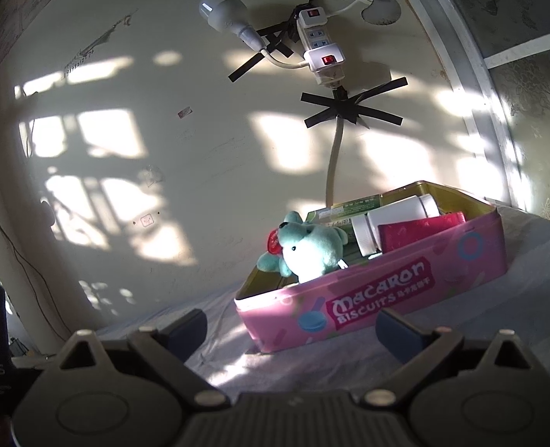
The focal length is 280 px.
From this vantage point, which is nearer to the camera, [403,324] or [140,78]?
[403,324]

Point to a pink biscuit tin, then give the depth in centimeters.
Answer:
(366, 301), 27.0 centimeters

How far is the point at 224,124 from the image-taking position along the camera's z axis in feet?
1.917

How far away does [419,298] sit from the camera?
25.8cm

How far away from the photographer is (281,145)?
58.2 centimetres

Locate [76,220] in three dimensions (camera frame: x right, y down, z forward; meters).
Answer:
(-0.567, -0.021, 0.680)

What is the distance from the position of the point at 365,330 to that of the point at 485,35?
1.898ft

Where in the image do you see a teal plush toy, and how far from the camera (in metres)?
(311, 247), 0.336 metres

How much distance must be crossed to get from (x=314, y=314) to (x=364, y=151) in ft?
1.308

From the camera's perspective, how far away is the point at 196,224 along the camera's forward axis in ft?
2.111

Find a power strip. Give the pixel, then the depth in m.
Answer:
(323, 53), 0.466 m

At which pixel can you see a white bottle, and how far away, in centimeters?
(397, 216), 31.9 centimeters

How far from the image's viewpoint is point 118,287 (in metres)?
0.714

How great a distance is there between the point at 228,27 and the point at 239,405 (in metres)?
0.590

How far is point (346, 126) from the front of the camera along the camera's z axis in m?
0.558

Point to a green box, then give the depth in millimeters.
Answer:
(342, 212), 435 millimeters

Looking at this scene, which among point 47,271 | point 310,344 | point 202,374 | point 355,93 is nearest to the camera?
point 310,344

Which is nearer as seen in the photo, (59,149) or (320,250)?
(320,250)

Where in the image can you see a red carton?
[420, 231]

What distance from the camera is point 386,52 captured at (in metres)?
0.508

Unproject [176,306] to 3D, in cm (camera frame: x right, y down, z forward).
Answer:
(-24.6, 20.1, 66.5)

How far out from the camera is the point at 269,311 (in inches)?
11.60

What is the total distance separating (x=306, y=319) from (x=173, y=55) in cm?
62.1
